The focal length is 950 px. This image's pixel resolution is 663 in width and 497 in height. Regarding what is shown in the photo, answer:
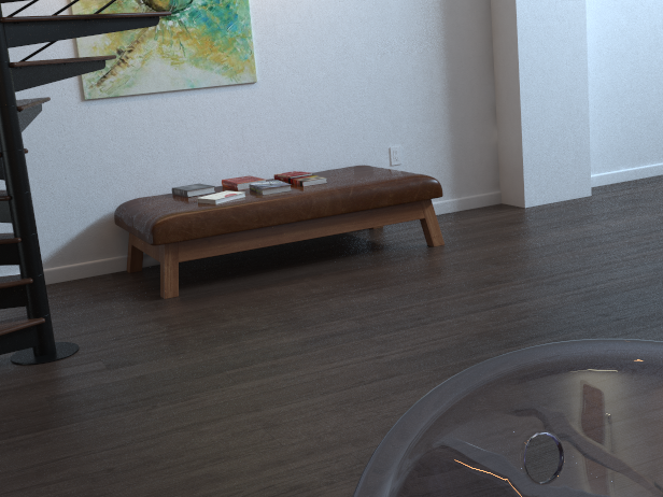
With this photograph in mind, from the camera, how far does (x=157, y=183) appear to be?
5.96m

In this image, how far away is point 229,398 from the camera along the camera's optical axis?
358 centimetres

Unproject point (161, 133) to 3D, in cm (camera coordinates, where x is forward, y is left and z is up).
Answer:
(592, 105, 71)

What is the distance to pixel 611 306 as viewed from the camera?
169 inches

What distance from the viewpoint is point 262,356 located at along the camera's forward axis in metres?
4.03

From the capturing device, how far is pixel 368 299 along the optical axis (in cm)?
477

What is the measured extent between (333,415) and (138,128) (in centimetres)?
309

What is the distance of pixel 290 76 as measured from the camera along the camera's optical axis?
622 cm

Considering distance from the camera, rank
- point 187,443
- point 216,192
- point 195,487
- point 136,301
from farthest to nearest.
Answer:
1. point 216,192
2. point 136,301
3. point 187,443
4. point 195,487

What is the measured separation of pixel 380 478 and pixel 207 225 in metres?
4.62

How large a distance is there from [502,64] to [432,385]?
12.5 ft

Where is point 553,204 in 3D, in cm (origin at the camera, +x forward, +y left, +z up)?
(683, -159, 31)

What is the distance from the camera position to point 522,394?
724 mm

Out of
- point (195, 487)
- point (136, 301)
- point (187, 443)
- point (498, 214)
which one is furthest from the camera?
point (498, 214)

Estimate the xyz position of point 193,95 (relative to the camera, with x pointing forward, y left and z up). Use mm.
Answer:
(5965, 861, 954)

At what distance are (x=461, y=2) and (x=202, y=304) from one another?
3.08 metres

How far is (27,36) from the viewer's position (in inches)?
164

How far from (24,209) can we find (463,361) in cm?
200

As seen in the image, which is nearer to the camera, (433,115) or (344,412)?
(344,412)

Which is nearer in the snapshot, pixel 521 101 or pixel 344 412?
pixel 344 412

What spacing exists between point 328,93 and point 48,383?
3.11 metres

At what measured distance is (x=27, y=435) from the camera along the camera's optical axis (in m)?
3.40

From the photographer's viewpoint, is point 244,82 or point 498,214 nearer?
point 244,82
